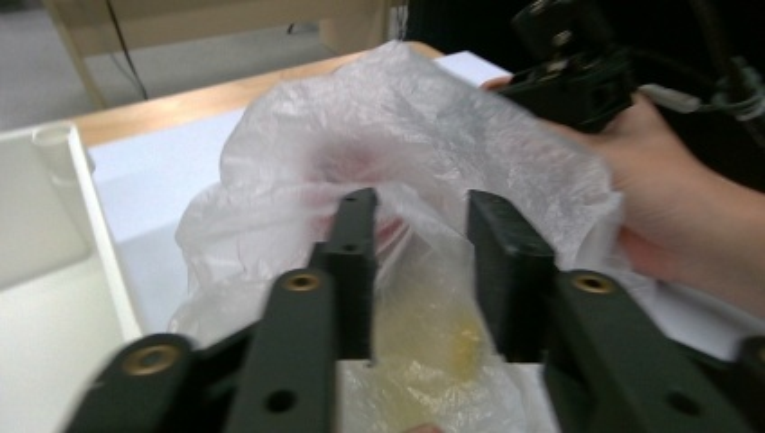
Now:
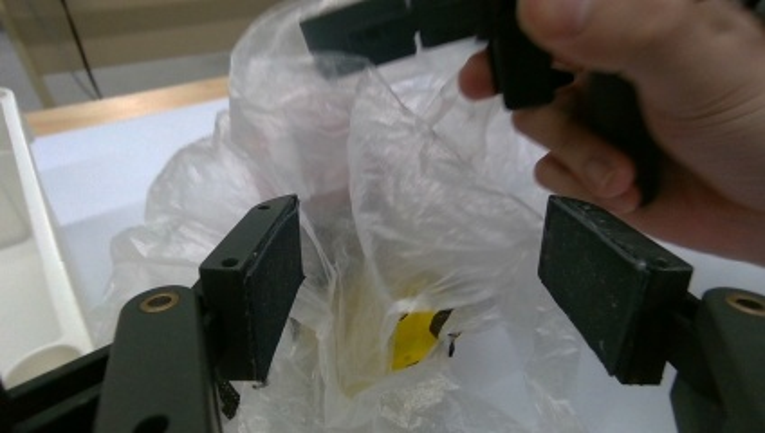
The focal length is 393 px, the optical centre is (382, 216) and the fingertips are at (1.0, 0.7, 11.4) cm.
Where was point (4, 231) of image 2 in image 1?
[67, 250]
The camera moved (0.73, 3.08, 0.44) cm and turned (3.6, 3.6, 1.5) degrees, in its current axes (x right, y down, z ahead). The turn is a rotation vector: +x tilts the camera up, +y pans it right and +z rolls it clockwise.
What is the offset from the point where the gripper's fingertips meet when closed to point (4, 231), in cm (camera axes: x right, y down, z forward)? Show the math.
Match in image 1: (67, 250)
Lens distortion: small
Without the rotation = (67, 250) rotated by (-3.6, -3.6, -1.5) degrees = (23, 287)
Disparity in y = 287 - 231 = 56 px
Pixels from centre = 287 - 216 = 71 px
Depth = (focal length · move down - pixels from centre · move ahead) / disparity = (393 · 3.08 - 71 · 0.44) / 56 = (1210.44 - 31.24) / 56 = 1179.2 / 56 = 21.1 cm
Right of the camera ≈ -20.5 cm
Down from the camera ≈ 0.8 cm
From the fingertips = (right, down, depth) - fingertips = (-20.5, 0.8, 21.1) - (1.0, 0.7, 11.4) = (-21.5, 0.1, 9.7) cm
Between the fingers? no
